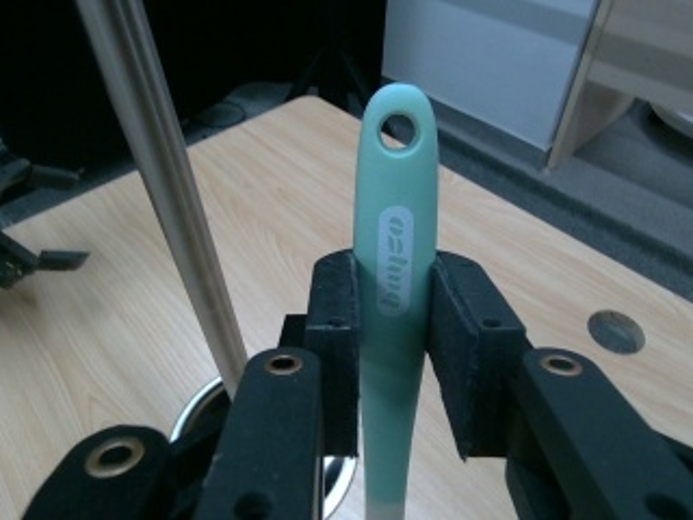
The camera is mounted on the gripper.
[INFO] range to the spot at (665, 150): 64.3 inches
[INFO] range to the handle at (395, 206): 3.7 inches
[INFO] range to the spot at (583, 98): 55.7 inches
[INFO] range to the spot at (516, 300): 18.1 inches
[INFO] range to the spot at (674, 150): 64.2 inches
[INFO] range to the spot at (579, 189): 58.8 inches
